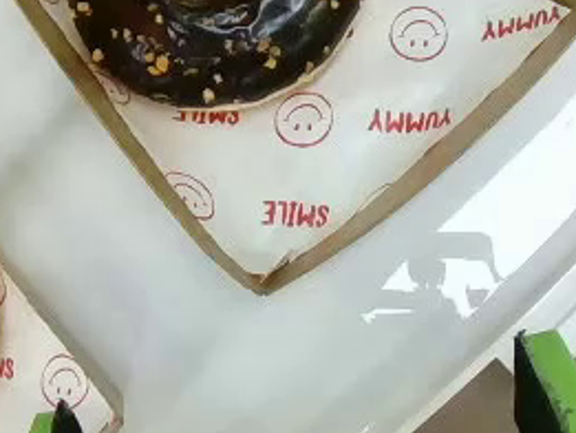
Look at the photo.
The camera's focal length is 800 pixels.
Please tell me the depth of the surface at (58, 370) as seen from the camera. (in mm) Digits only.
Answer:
246
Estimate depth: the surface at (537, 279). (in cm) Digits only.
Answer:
22.5
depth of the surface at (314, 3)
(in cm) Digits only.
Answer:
21.4
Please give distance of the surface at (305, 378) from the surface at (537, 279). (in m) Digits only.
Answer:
0.074
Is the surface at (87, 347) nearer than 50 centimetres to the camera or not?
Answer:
yep
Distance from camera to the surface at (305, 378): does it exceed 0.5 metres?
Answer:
nope
